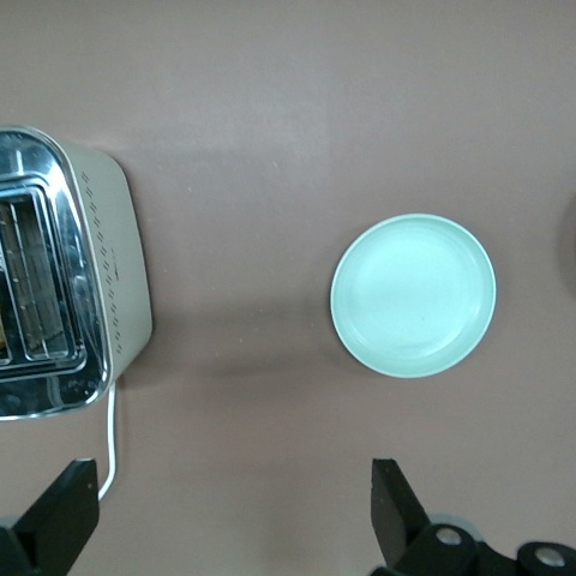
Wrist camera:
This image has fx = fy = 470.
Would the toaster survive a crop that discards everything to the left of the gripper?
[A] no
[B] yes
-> [A] no
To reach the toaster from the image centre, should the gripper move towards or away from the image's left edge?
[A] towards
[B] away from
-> [A] towards
